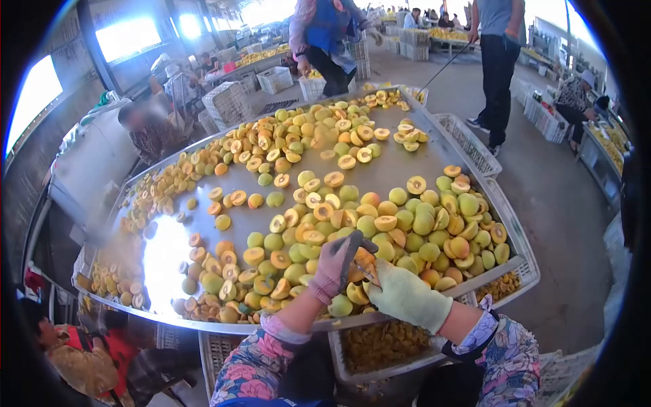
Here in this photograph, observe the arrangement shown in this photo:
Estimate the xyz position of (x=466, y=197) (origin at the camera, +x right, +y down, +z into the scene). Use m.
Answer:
(0.417, -0.013, 0.490)

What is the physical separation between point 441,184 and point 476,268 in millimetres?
296

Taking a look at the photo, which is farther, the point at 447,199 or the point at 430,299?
the point at 447,199

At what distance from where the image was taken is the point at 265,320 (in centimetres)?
30.6

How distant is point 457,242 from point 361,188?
0.39m

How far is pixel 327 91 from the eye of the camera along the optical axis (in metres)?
1.49

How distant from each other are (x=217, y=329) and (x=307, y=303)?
330 millimetres

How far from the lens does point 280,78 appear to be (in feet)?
7.88

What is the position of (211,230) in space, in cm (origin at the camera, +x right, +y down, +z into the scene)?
(-41.7, 11.1, 71.4)

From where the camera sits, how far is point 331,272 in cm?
31.2

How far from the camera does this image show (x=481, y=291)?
562 mm

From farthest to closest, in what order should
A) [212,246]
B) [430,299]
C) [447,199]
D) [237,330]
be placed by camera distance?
[212,246] > [447,199] > [237,330] > [430,299]

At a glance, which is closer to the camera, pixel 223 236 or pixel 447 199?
pixel 447 199

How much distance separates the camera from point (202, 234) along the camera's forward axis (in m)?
0.73

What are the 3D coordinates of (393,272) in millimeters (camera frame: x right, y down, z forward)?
(112, 110, 296)

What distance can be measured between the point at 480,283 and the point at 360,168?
560 mm

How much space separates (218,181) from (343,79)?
44.26 inches

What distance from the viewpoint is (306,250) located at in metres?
0.51

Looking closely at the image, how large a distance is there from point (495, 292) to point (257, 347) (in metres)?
0.82

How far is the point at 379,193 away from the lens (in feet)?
2.31

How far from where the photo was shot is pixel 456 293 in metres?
0.36

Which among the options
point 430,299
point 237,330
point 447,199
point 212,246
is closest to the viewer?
point 430,299

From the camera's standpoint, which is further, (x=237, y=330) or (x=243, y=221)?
(x=243, y=221)
